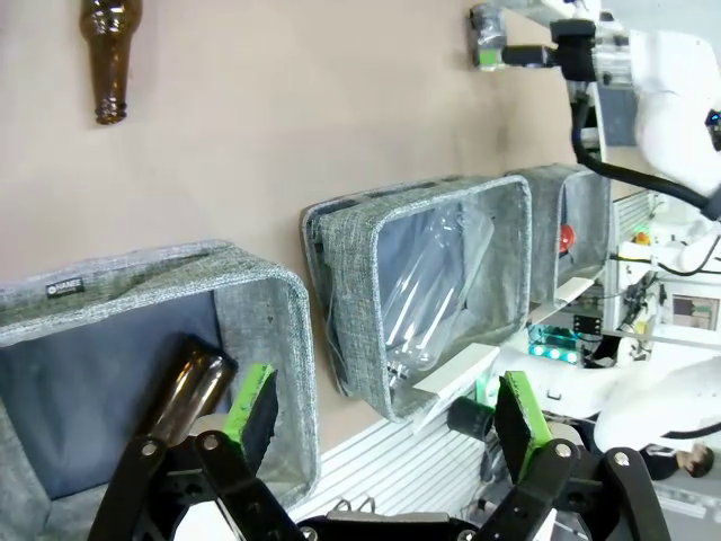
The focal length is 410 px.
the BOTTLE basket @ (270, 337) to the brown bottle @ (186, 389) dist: 8.9 centimeters.
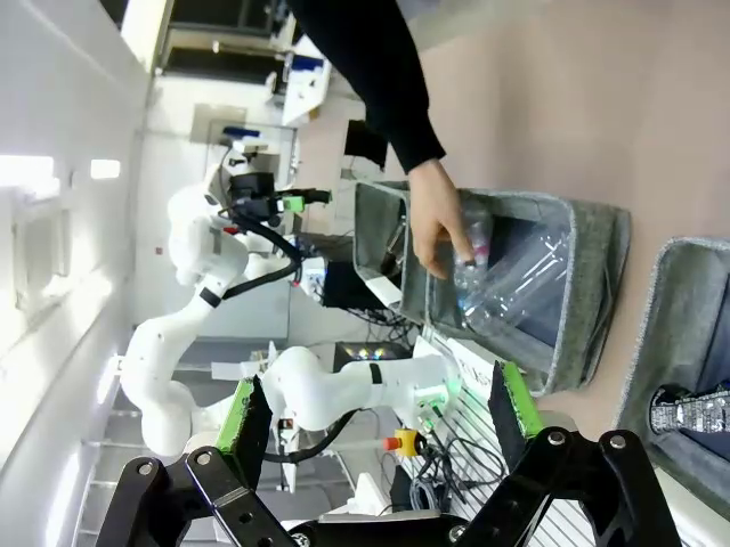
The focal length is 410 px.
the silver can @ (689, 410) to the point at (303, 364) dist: 72.7 centimeters.
